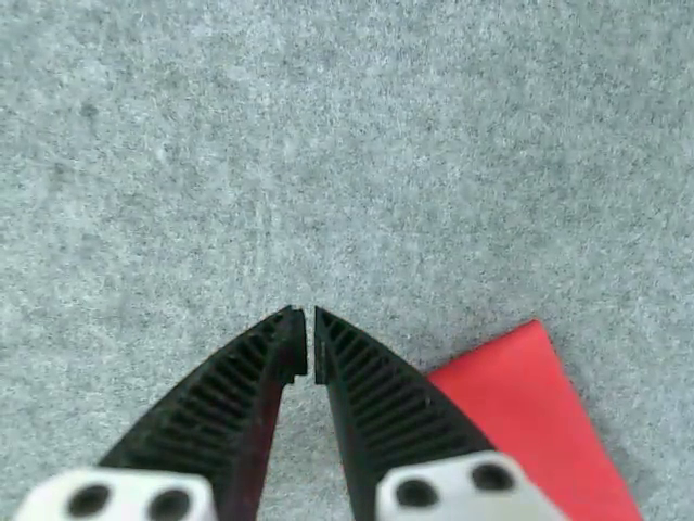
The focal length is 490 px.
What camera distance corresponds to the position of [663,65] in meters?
0.245

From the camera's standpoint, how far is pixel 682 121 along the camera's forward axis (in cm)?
25.3

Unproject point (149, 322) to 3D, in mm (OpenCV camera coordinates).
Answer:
(-99, 36, 256)

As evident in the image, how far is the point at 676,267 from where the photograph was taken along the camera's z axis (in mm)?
276

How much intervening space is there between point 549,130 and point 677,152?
0.235 feet

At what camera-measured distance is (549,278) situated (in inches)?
10.68

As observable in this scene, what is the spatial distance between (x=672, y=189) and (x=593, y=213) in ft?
0.144

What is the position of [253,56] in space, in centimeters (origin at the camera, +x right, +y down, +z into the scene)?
(-4.0, -9.1, 22.8)

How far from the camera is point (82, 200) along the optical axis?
0.236m

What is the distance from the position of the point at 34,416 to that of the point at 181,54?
0.663ft

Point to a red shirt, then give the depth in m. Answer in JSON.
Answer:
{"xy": [526, 417], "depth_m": 0.279}

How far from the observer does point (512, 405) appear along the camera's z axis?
27.6cm

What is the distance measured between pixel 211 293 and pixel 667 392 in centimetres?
27.4

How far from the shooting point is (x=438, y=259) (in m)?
0.262

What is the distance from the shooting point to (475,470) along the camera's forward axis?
0.258 ft
